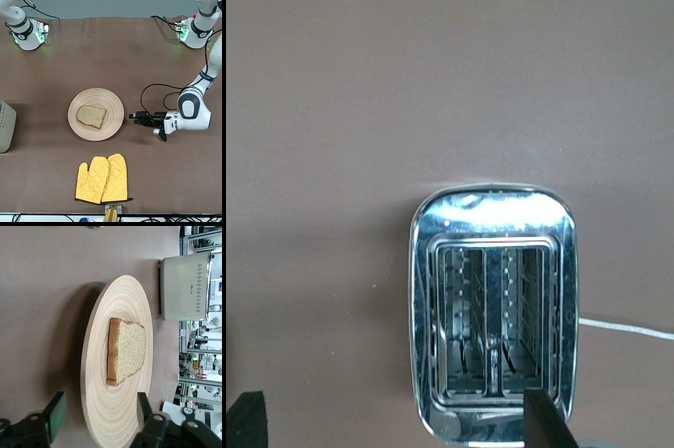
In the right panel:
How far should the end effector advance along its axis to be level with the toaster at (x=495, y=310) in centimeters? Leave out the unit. 23.0
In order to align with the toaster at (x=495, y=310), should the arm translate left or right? right
